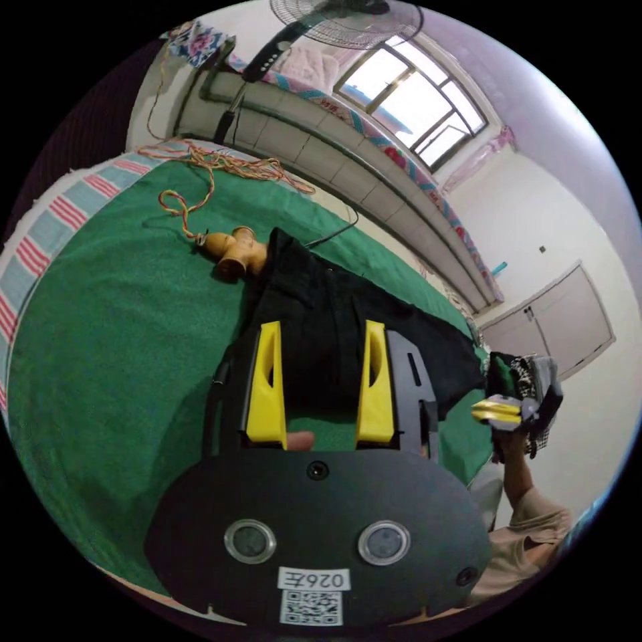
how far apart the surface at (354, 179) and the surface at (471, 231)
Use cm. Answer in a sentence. The distance of the surface at (354, 179) from the surface at (471, 231) is about 278.2cm.
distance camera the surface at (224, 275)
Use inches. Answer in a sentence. The camera sees the surface at (224, 275) at a depth of 8.7in.
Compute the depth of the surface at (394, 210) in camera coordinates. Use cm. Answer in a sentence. The surface at (394, 210) has a depth from the camera of 102.9cm.
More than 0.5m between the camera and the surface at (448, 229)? Yep
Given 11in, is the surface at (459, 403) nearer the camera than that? Nope
